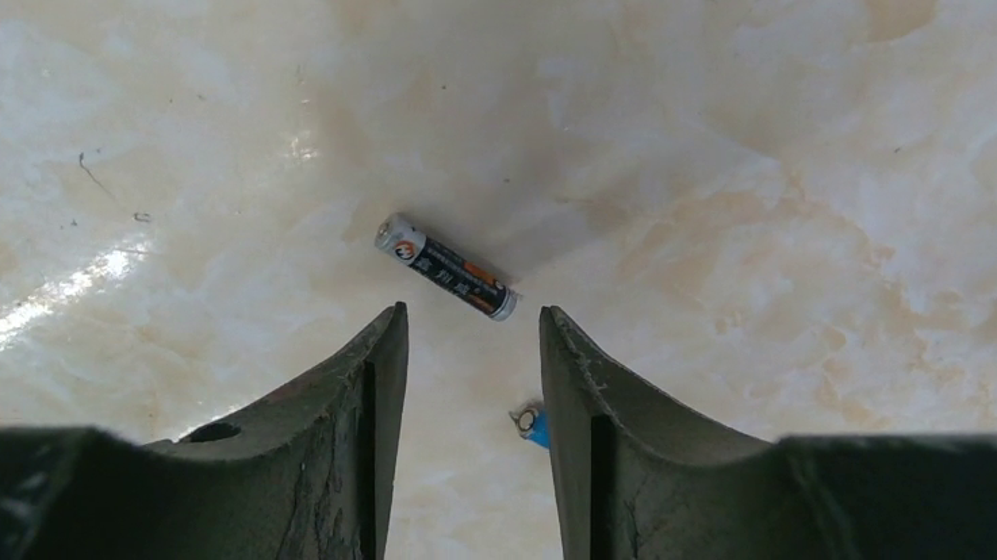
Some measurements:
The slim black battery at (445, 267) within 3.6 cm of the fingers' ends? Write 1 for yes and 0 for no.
1
